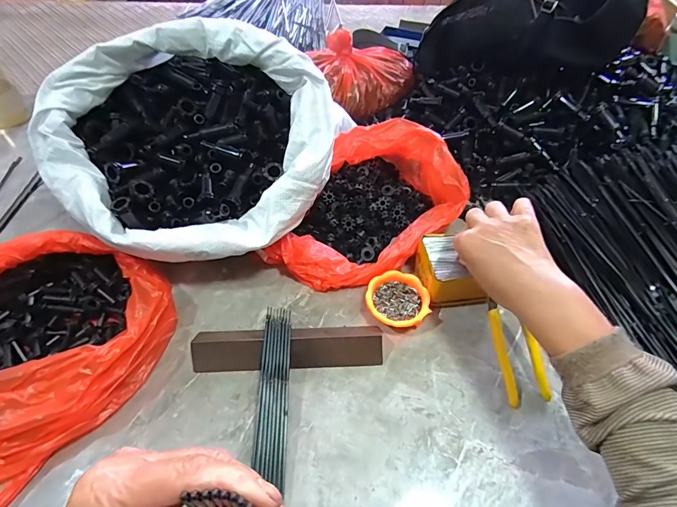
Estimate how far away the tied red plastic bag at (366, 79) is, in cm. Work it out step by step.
Endpoints: (336, 28), (392, 104)
Physical size ≈ 18.0 cm
Size in the image = sqrt((392 - 336)^2 + (104 - 28)^2) = 94 px
Focal length ≈ 380 px
Depth = focal length * physical size / size in the image = 380 * 18.0 / 94 = 72.8 cm
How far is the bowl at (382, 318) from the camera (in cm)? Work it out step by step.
Endpoints: (364, 299), (430, 299)
Physical size ≈ 8.2 cm
Size in the image = 430 - 364 = 66 px
Depth = focal length * physical size / size in the image = 380 * 8.2 / 66 = 47.2 cm
